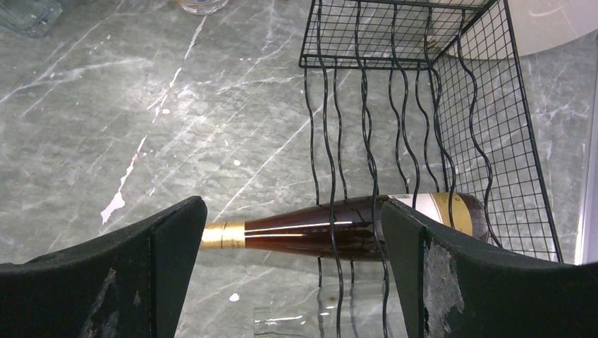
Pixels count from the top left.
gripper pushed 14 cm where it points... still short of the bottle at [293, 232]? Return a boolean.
false
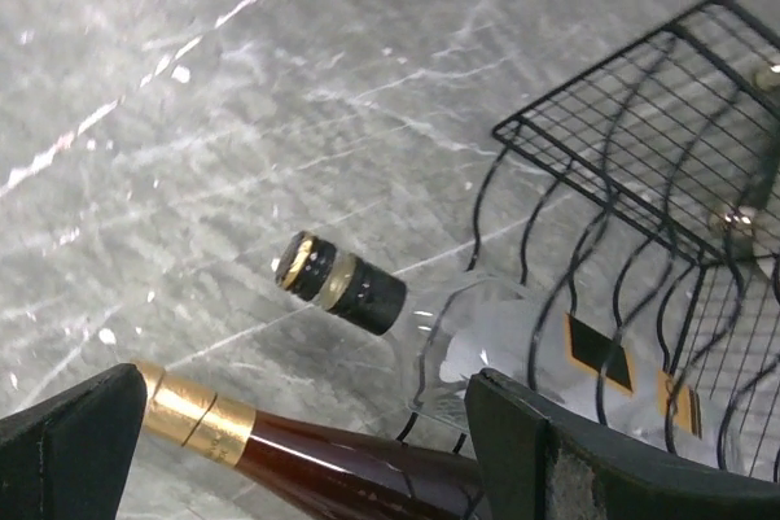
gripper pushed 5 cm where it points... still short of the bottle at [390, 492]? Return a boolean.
false
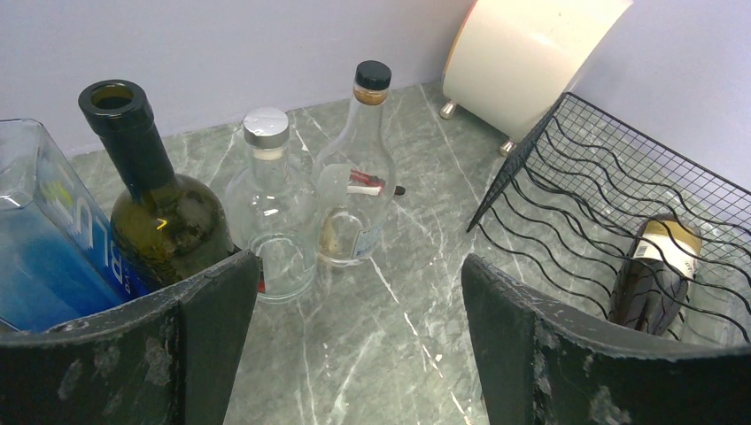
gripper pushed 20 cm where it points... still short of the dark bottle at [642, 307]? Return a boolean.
false
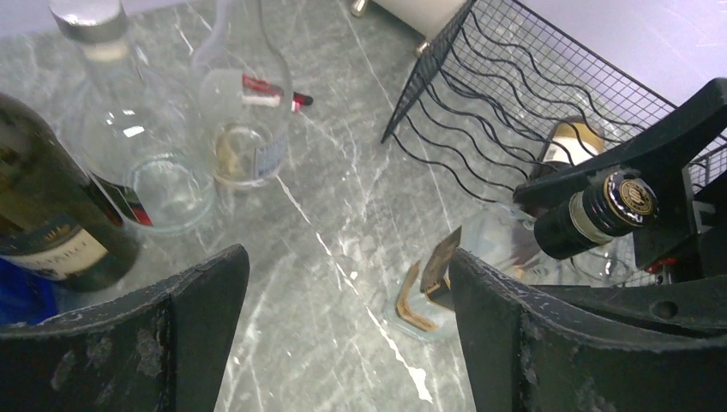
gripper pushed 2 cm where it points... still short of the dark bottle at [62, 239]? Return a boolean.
true
